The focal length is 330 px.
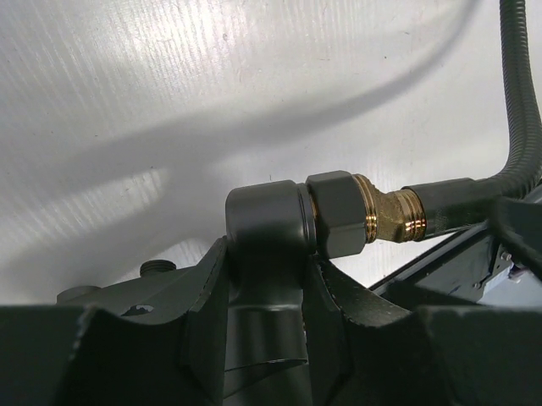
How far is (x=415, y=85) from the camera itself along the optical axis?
0.242 meters

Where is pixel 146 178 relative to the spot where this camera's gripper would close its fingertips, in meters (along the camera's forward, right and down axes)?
(0.034, -0.067, -0.034)

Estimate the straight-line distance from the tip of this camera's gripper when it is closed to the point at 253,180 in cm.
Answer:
7.6

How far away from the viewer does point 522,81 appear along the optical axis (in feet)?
0.510

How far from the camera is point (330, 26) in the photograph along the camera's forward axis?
0.629 ft

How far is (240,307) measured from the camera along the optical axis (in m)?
0.131

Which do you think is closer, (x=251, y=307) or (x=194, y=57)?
(x=251, y=307)

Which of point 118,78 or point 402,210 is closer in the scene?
point 402,210

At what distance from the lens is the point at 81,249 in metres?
0.184

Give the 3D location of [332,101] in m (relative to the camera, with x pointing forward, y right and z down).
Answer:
(0.216, 0.040, -0.070)

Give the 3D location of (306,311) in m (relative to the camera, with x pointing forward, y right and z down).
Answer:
(0.127, 0.014, 0.039)

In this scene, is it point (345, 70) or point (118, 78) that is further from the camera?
point (345, 70)

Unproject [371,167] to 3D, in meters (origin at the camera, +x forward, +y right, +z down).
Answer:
(0.260, 0.078, -0.032)

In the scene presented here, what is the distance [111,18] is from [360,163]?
0.597 ft

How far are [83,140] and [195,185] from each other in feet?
0.205

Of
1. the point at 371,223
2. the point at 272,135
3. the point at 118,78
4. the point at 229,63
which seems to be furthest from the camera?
the point at 272,135

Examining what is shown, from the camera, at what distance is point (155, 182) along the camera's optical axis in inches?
7.33

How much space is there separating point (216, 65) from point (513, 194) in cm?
14.8

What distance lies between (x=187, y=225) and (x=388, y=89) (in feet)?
0.546

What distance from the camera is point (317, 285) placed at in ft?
0.322

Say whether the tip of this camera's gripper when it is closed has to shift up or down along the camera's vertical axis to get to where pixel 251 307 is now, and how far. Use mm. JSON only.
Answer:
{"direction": "down", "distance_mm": 22}

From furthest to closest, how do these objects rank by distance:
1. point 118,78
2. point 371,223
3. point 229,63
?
point 229,63, point 118,78, point 371,223

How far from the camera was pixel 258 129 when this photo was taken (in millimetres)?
201

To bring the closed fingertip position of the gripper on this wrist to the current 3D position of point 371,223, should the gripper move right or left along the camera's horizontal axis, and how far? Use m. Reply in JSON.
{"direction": "right", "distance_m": 0.036}

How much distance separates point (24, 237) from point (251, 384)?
0.446ft

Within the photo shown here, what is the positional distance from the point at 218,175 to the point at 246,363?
11.4 cm

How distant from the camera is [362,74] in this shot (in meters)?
0.217
